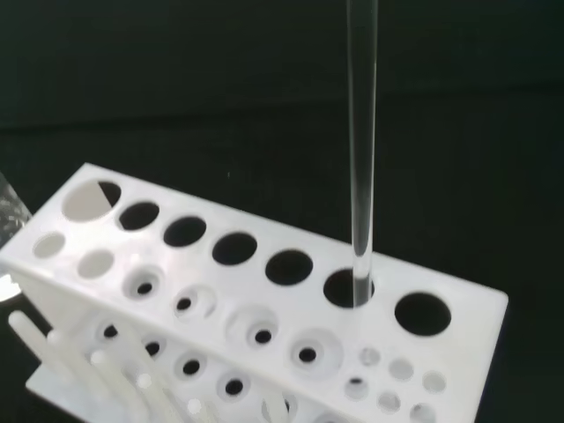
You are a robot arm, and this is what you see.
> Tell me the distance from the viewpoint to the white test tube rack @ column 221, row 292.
0.233 metres
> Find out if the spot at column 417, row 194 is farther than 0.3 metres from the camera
yes
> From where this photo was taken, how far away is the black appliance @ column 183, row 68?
not visible
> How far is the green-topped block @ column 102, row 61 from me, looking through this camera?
not in view
